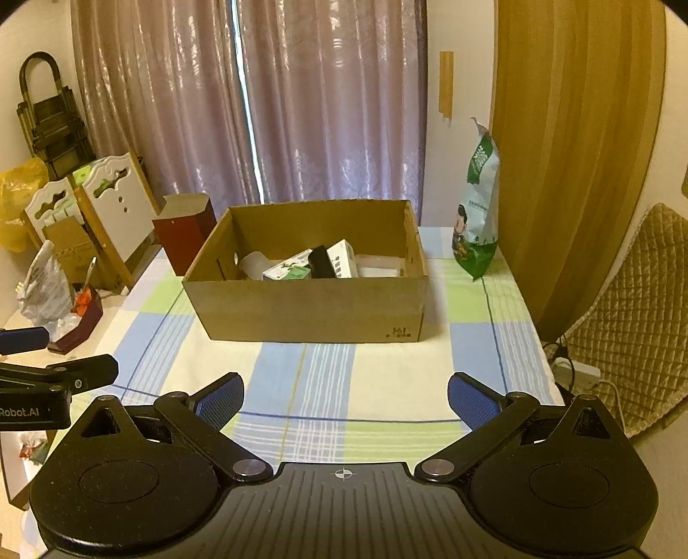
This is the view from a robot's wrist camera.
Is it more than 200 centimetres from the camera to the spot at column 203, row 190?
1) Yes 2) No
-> 2) No
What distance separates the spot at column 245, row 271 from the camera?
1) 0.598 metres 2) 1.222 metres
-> 1) 0.598 metres
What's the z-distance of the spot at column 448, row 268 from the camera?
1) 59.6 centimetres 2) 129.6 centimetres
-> 1) 59.6 centimetres
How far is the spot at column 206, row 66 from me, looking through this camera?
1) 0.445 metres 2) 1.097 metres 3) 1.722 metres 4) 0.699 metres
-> 2) 1.097 metres
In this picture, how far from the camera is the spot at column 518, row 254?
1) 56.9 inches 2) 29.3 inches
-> 2) 29.3 inches
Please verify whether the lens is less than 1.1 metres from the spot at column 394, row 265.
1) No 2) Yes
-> 2) Yes
